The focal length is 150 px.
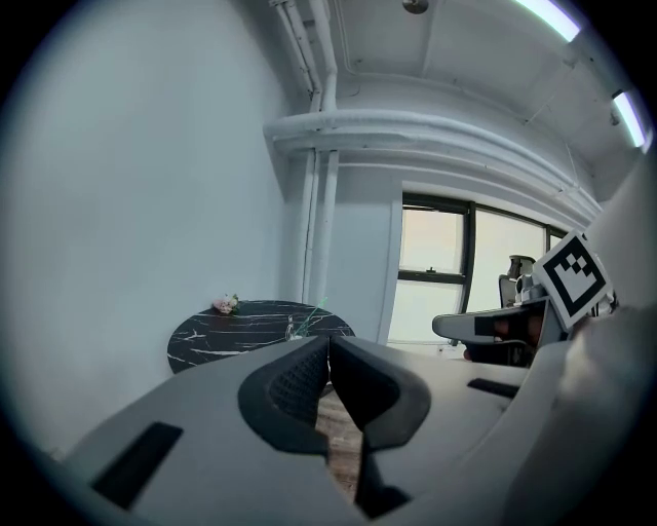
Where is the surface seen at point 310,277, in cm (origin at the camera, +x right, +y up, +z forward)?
(-16.6, -14.9, 138.5)

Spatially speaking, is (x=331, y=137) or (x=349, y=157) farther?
(x=349, y=157)

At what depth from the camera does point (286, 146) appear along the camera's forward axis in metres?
1.229

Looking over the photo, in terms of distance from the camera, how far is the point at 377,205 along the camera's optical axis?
142.6cm

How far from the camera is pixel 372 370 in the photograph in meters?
0.068

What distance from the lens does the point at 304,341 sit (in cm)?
9.9

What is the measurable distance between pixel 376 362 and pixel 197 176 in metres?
1.003

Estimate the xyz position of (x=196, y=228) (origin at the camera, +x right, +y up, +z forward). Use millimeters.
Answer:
(-694, 173, 661)

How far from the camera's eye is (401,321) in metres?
1.773

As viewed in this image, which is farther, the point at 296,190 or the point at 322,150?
the point at 296,190

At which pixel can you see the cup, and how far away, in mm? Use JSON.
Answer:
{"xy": [296, 327], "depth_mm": 609}

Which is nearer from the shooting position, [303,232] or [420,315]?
[303,232]

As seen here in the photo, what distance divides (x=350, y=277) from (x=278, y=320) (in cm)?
87.2

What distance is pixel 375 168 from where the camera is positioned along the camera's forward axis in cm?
140.9

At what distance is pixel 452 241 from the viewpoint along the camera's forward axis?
5.327ft

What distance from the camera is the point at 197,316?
663 mm

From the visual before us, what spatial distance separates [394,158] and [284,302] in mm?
1706

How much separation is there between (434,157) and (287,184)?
1.562 meters
